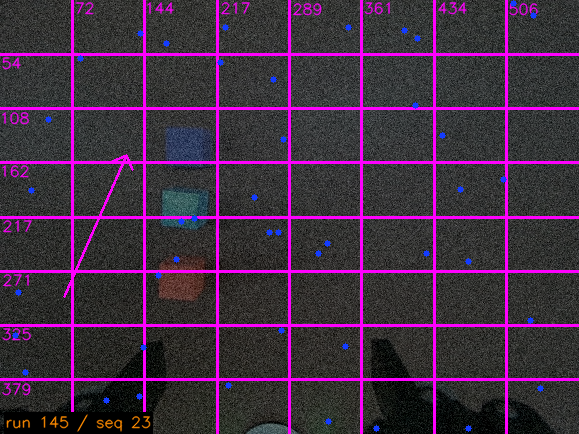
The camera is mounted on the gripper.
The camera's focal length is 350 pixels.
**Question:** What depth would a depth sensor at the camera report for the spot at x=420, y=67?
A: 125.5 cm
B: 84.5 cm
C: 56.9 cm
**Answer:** C

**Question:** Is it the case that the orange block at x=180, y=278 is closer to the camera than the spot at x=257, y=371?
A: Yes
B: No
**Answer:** A

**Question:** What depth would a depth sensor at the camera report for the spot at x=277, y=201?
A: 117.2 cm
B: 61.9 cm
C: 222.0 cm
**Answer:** B

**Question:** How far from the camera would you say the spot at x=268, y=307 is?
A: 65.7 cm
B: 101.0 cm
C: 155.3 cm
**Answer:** A

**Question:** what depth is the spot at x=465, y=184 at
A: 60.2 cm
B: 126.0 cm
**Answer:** A

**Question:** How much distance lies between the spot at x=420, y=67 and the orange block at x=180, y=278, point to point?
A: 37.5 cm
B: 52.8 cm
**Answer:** B

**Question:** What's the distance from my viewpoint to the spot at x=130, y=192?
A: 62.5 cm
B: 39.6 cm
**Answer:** A

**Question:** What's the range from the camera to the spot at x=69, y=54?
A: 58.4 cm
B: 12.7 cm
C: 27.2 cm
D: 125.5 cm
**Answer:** A

